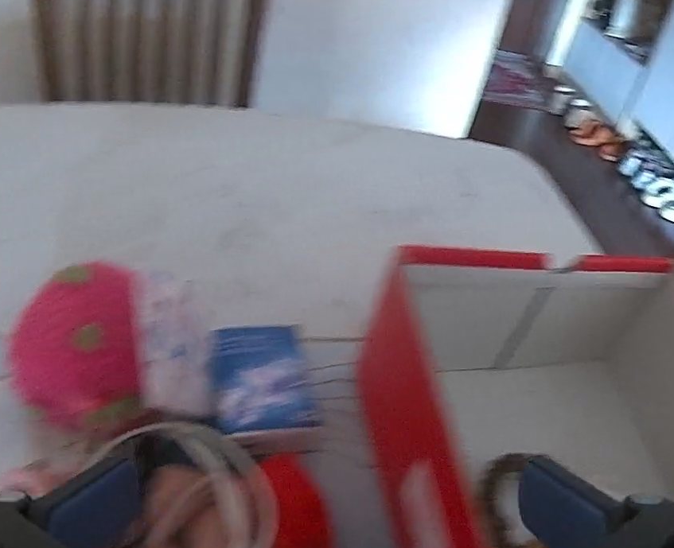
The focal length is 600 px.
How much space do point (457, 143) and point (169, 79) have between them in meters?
0.735

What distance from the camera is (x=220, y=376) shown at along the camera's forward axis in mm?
316

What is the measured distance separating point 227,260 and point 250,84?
0.807 meters

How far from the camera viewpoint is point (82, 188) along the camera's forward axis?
455 mm

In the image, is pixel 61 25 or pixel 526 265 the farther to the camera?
pixel 61 25

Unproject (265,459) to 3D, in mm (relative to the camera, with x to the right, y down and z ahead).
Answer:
(-39, 100, 310)

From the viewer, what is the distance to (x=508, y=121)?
2.394m

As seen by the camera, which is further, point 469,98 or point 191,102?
point 469,98

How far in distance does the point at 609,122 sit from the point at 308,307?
8.446 ft

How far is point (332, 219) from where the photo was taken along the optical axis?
1.564 feet

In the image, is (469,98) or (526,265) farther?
(469,98)

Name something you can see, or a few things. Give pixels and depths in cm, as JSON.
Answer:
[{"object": "table", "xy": [107, 181], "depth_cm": 46.5}]

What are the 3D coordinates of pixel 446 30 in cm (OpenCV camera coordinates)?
(24.1, -54.3, 122.6)

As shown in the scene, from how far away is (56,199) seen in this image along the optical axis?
440mm

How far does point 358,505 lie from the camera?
304 mm

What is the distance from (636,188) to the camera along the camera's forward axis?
218.9 cm

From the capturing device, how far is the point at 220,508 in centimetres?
26.3

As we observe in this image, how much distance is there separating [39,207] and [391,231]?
286 millimetres
